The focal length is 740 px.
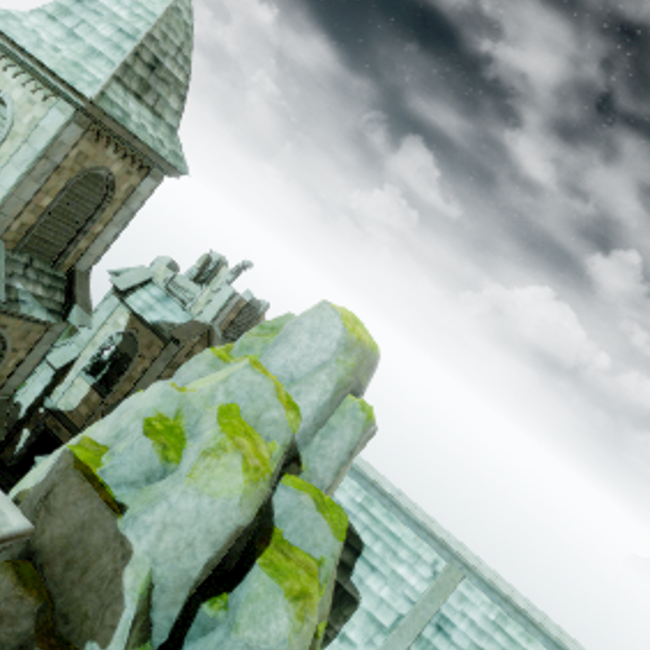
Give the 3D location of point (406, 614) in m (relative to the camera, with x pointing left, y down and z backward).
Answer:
(-2.75, 9.33, -24.17)

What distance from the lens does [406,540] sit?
85.3ft

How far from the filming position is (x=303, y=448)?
1770 centimetres

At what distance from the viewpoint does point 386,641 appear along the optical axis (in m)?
23.5

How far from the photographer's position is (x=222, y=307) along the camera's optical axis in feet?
117

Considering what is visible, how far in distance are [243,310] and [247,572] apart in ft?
76.8

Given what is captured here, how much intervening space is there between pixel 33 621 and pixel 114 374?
98.4 ft

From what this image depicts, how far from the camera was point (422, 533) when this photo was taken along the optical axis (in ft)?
85.7

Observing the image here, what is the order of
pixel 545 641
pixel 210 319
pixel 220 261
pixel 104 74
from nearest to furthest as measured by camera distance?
pixel 104 74, pixel 545 641, pixel 210 319, pixel 220 261

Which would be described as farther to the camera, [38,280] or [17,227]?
[38,280]

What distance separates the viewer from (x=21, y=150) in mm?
22284

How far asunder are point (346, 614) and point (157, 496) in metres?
12.8

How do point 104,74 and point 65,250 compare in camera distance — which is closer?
point 104,74

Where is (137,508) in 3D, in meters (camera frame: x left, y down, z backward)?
(3.26, 3.20, -13.55)

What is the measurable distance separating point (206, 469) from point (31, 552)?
3245 mm

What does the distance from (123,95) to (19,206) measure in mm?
4549

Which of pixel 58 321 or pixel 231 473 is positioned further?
pixel 58 321

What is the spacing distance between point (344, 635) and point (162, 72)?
1906 centimetres

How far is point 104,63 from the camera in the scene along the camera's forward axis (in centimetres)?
2274

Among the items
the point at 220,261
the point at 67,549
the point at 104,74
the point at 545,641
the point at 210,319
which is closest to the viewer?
the point at 67,549

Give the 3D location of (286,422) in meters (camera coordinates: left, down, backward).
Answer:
(0.74, 2.02, -15.80)

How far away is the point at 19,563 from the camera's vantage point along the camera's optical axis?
13.1 metres

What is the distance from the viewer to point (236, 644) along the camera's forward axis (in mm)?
13592
